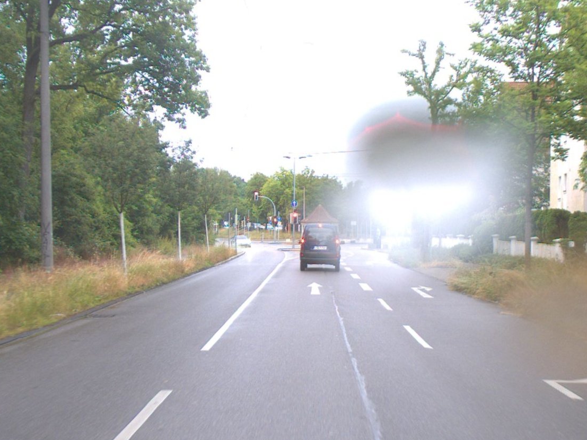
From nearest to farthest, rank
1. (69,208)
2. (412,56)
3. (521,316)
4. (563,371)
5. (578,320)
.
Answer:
(563,371), (578,320), (521,316), (69,208), (412,56)

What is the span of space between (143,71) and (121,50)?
2.37 meters

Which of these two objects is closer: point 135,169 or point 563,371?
point 563,371

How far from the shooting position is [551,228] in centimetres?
3522

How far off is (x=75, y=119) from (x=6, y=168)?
86.2ft

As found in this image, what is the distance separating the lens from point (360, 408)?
779 centimetres

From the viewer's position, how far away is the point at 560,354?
464 inches

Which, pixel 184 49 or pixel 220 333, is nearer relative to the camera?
pixel 220 333

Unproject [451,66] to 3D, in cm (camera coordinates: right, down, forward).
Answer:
(837, -778, 4518)

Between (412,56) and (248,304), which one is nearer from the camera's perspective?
(248,304)

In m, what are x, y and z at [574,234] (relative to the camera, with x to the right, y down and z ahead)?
(11.22, 0.54, 33.78)

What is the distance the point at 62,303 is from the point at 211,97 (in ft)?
70.0

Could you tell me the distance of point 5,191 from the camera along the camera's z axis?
3285 cm

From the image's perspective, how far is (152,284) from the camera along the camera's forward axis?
2540 centimetres

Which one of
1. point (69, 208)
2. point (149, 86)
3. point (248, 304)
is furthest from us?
point (69, 208)

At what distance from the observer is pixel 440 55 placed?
1811 inches

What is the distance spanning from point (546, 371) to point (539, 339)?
3.54 m

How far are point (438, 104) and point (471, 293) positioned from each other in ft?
77.5

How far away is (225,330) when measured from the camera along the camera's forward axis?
1442 cm

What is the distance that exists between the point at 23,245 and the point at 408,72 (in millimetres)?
20990

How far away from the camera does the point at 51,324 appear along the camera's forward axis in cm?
1562

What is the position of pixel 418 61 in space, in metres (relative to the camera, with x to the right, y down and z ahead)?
(6.76, -8.16, 46.08)

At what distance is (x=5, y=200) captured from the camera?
32.8m
